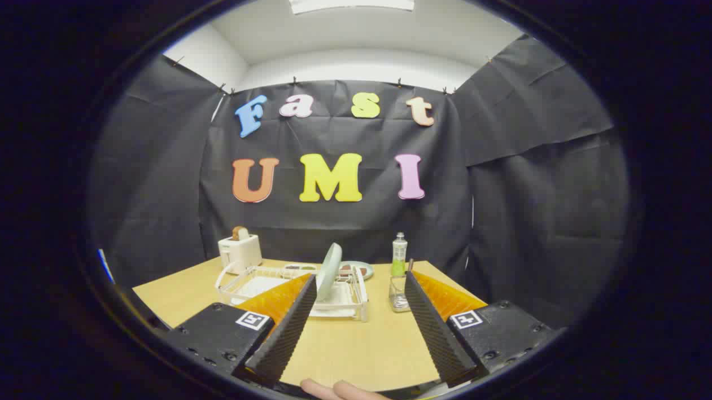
<question>Given the white dish rack at column 348, row 297 and the white toaster at column 240, row 252, return the one closer to the camera.</question>
<answer>white dish rack</answer>
<question>Given point column 284, row 290 and point column 429, row 126, return the one closer to the camera.</question>
<answer>point column 284, row 290</answer>
<question>How much distance separates the camera from point column 428, row 169 (cm)? Digits only.</question>
<answer>101.8</answer>
<question>Is point column 286, row 110 more distant from the camera than 200cm? True or false?</question>
<answer>false</answer>
<question>Please tell me the depth of point column 324, row 127 as seen from the camera. In cm, please. Digits only.</question>
<answer>101.7</answer>
<question>What's the range from the camera to point column 315, row 200 (cm)? Digits only.</question>
<answer>98.7</answer>
<question>Checking: how far is the white dish rack at column 348, row 297 from the white toaster at column 240, row 252 (cm)? Digits only.</question>
<answer>45.8</answer>
